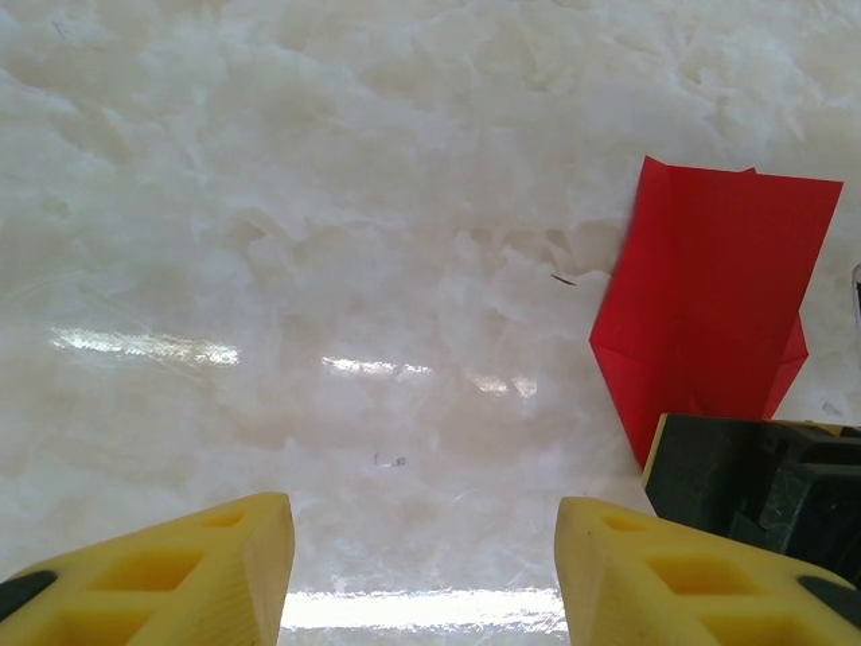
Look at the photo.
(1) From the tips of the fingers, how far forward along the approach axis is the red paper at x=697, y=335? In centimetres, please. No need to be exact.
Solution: Roughly 15 centimetres.
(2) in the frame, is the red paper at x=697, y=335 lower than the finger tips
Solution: No.
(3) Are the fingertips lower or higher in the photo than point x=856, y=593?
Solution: In the photo, the fingertips appear higher than point x=856, y=593.
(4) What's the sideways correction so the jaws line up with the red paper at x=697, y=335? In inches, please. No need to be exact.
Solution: I'd say 5 inches right.
